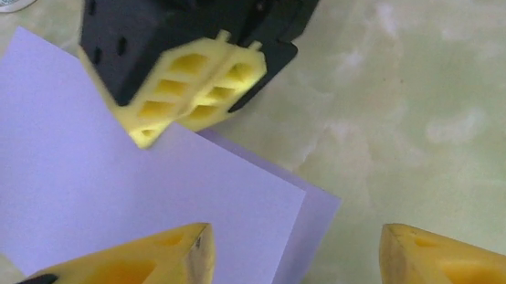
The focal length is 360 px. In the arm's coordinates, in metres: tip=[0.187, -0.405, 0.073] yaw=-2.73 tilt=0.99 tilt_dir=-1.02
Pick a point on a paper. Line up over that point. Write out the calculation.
Paper: at (82, 193)
Where the gripper would land: (324, 242)
Offset right in the image ≈ -0.091 m
Offset up in the image ≈ 0.016 m
Image right, in the arm's axes = (cos(yaw), sin(yaw)) = (cos(-2.73), sin(-2.73)) = (-0.916, -0.400)
Image up, in the arm's axes = (-sin(yaw), cos(yaw)) = (0.400, -0.916)
Move = offset right × image right + offset up × image up = -0.091 × (-0.916, -0.400) + 0.016 × (0.400, -0.916) = (0.090, 0.022) m
Goal = tip + move = (0.187, -0.405) + (0.090, 0.022) = (0.277, -0.383) m
Length of the move = √(0.090² + 0.022²) = 0.093 m
Lined up to begin with (within 0.02 m)? 0.093 ≥ 0.02, so no
